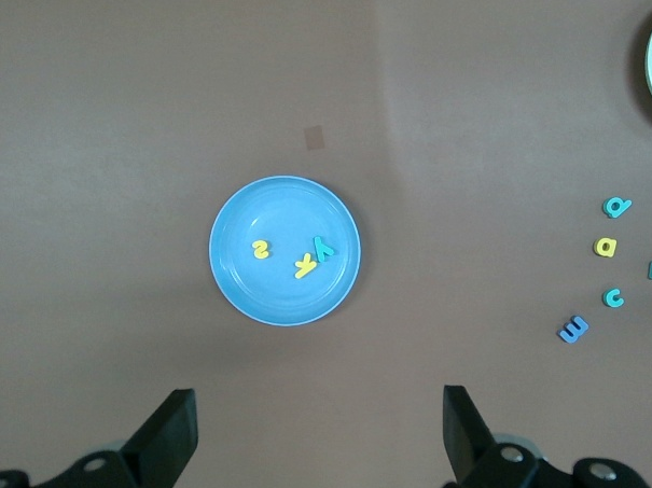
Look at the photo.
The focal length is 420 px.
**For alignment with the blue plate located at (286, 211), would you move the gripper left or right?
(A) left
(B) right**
A

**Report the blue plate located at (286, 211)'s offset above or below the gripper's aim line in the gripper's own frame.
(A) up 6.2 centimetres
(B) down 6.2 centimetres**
A

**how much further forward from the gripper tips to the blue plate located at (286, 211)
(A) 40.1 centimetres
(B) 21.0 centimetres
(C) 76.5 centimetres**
A

